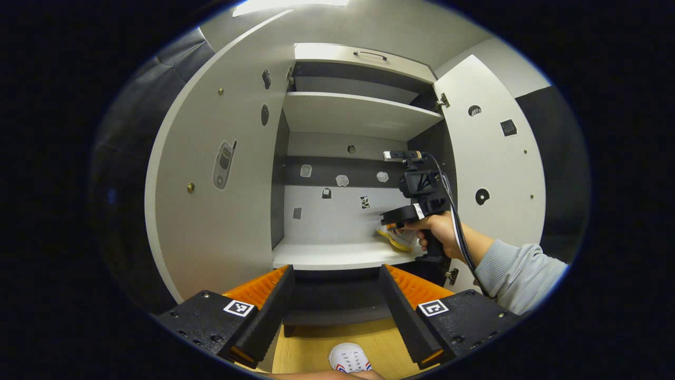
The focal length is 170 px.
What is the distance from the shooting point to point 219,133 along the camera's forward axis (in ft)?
0.364

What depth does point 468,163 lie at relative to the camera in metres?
0.320

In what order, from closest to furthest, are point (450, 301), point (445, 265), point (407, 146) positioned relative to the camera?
1. point (450, 301)
2. point (445, 265)
3. point (407, 146)

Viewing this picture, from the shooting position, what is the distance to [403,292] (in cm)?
9.1

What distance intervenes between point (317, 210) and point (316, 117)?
13.46 inches

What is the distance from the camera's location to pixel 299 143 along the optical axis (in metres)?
0.556

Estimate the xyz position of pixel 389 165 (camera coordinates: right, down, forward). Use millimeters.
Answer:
(198, -114, 619)

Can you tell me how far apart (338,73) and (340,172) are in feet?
1.282

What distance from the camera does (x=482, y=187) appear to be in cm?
27.5

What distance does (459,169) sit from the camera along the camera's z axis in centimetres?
35.4

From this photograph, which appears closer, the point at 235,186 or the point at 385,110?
the point at 235,186

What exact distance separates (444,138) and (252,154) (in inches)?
19.73

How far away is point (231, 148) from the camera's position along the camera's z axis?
0.451 feet

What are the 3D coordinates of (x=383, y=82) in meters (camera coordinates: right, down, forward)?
(0.155, -0.425, 0.446)

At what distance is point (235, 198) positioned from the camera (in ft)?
0.516

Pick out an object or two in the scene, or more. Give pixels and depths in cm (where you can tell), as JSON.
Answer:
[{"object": "yellow sole", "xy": [396, 237], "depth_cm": 38.0}, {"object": "grey sleeve", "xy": [522, 269]}, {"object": "shoe cabinet", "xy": [348, 119], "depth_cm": 47.7}, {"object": "wooden floor", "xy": [311, 348]}]

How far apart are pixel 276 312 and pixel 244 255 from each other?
4.53 inches

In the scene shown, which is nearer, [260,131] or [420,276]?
[260,131]
